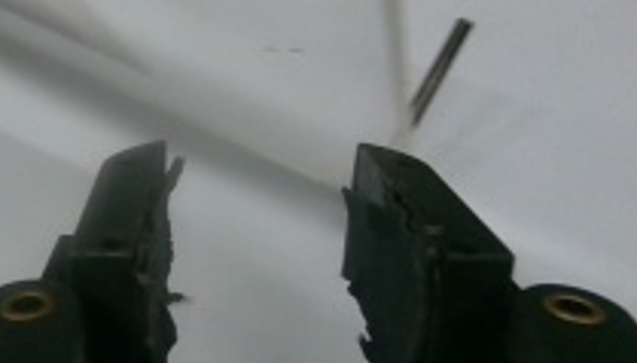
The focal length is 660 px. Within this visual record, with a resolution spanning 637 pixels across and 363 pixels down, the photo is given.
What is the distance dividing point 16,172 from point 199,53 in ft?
0.310

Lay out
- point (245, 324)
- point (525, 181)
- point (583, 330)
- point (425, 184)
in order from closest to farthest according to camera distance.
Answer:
point (583, 330) → point (425, 184) → point (245, 324) → point (525, 181)

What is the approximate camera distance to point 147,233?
0.262 ft

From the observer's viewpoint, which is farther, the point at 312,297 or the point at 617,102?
the point at 617,102

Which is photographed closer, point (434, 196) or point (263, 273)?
point (434, 196)

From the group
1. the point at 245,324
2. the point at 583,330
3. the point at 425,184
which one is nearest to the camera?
the point at 583,330

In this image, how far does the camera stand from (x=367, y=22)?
0.989 feet

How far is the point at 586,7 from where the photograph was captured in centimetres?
31.3

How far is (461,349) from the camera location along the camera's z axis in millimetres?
83

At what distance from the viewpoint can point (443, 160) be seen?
257mm

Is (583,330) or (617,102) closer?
(583,330)

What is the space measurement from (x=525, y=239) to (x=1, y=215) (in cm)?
18.4

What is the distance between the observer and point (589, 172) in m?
0.258

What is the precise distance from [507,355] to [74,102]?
0.745 ft

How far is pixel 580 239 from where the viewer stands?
0.788ft

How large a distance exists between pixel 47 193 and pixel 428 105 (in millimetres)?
152

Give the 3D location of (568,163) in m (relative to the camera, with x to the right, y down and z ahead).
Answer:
(0.088, -0.007, 0.260)

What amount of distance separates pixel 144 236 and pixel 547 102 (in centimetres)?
22.9

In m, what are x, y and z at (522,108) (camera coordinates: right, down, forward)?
(0.077, -0.028, 0.275)

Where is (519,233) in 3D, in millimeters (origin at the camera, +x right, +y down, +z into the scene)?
(66, 17, 239)

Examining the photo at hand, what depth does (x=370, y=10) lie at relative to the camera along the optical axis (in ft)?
1.005

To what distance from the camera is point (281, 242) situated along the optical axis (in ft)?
0.757

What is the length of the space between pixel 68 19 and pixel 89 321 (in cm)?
25.5
